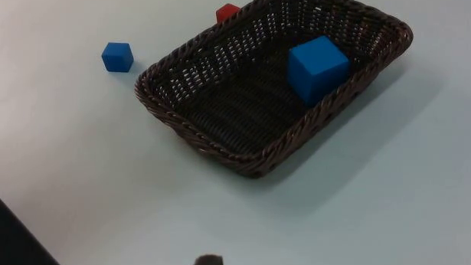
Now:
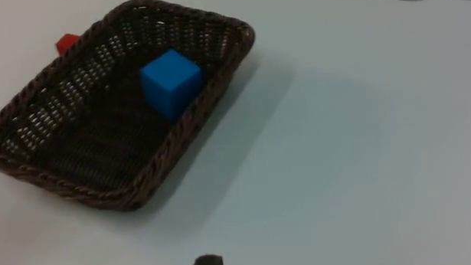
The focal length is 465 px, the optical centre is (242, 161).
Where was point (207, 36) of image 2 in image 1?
[361, 30]
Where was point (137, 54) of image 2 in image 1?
[288, 35]
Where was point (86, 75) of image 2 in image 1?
[238, 45]
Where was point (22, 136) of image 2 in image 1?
[173, 87]
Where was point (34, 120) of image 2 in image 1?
[185, 75]
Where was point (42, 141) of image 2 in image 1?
[187, 95]
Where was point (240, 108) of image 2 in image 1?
[377, 108]
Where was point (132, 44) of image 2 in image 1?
[285, 25]
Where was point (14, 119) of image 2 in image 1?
[170, 69]
